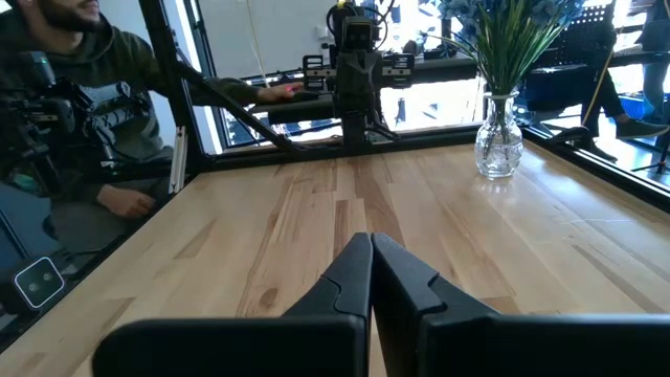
**What depth does the camera see the point at 468,30 at?
1. 50.7 centimetres
2. 133.6 centimetres
3. 82.3 centimetres
4. 217.0 centimetres**
1. 50.7 centimetres

**So is the point at 454,125 further from the camera than 100 centimetres, would you say?
1. No
2. Yes**
1. No

**Out of the point at 618,271 and the point at 477,217, which is closer in?
1. the point at 618,271
2. the point at 477,217**
1. the point at 618,271

**What's the depth of the point at 482,146 in this frame?
1. 57.2 centimetres
2. 125.0 centimetres**
1. 57.2 centimetres

**distance camera the point at 429,253
1. 39.5 centimetres
2. 83.1 centimetres**
1. 39.5 centimetres

**quick q: the point at 329,242 under 90 centimetres from the cam?
1. No
2. Yes**
2. Yes

**I want to know how far the point at 618,271 is from the point at 468,30.
1. 71.1 centimetres
2. 37.3 centimetres**
2. 37.3 centimetres

**Now find how far the point at 429,253 is from the point at 477,217.
1. 6.6 centimetres
2. 10.9 centimetres**
2. 10.9 centimetres

